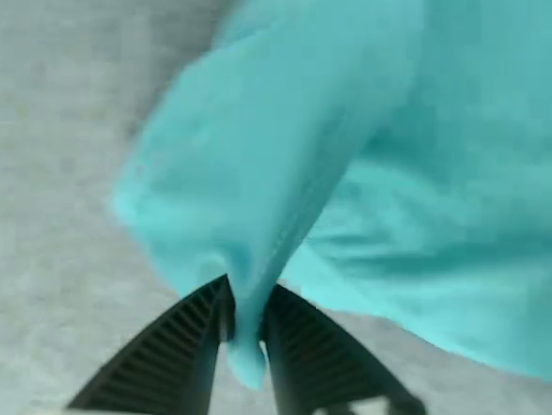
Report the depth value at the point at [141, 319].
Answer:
It's 9.2in away.
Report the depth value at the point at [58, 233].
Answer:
It's 8.4in away.
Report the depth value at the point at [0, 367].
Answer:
It's 9.8in away.
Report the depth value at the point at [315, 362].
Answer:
It's 3.7in away.
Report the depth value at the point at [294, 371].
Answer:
It's 3.7in away.
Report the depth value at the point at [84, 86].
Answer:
It's 7.3in away.
